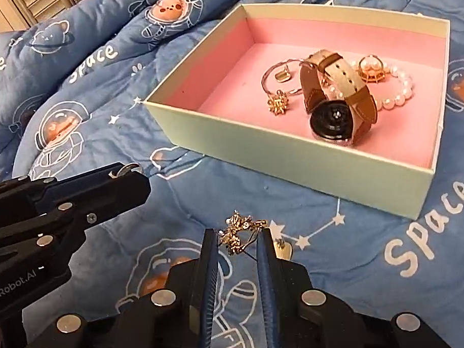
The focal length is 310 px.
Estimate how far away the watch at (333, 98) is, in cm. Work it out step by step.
True span ~ 6.1 cm
Edges: (310, 55), (357, 140)
Apparent span = sqrt((357 - 310)**2 + (140 - 55)**2) = 97 px
Depth = focal length * true span / apparent span = 310 * 6.1 / 97 = 19.5 cm
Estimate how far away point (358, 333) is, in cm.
6.4
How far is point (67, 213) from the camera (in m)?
0.12
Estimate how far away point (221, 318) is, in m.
0.16
